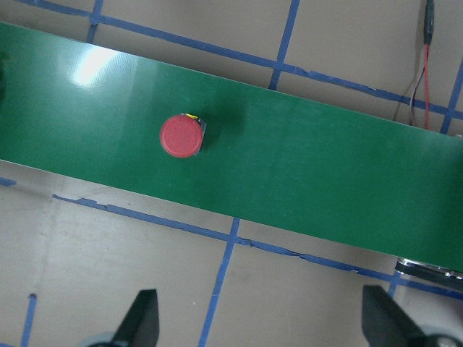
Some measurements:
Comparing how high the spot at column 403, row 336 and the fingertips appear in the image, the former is lower.
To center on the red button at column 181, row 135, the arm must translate left.
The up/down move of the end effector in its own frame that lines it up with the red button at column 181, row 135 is 8 cm up.
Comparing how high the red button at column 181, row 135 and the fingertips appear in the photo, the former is higher.
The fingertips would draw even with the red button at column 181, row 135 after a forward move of 16 cm.
